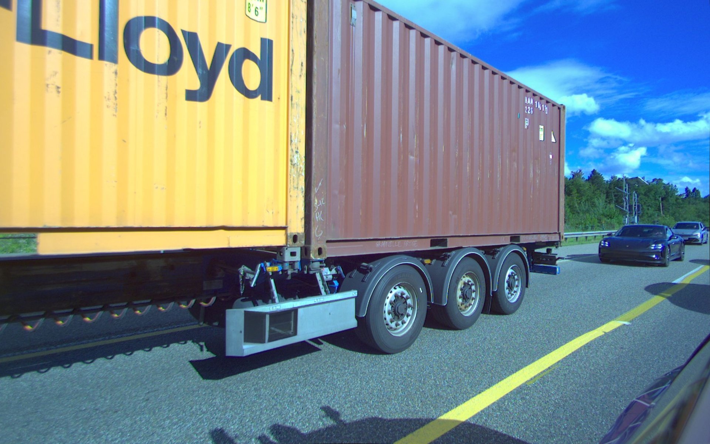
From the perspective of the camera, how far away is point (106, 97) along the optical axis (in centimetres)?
232

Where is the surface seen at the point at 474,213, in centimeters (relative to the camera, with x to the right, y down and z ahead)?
(174, -6, 514)

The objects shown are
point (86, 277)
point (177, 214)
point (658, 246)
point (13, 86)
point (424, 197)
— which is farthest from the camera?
point (658, 246)

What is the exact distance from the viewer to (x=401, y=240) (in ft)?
13.6

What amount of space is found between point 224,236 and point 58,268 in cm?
139

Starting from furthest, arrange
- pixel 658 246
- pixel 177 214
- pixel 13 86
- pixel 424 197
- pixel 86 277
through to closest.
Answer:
pixel 658 246 → pixel 424 197 → pixel 86 277 → pixel 177 214 → pixel 13 86

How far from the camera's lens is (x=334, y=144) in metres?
3.51

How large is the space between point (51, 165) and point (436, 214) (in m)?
3.71

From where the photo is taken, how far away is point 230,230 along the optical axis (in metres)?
2.87

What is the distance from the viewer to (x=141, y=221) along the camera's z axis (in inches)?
96.4

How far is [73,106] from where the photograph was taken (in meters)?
2.19

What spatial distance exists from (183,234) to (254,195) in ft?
1.99

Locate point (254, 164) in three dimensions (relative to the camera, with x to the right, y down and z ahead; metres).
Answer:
(-0.78, -0.42, 2.98)

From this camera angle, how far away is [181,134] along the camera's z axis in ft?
8.52

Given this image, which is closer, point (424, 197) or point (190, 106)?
point (190, 106)

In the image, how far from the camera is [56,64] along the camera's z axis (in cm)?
216

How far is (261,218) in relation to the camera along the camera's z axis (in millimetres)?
3034

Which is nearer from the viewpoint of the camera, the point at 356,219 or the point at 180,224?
the point at 180,224

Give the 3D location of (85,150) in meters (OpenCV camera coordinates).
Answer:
(-1.61, -0.39, 2.23)

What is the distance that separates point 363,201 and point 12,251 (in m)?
2.68

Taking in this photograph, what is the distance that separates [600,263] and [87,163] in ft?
48.1

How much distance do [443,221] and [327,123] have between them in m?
2.07
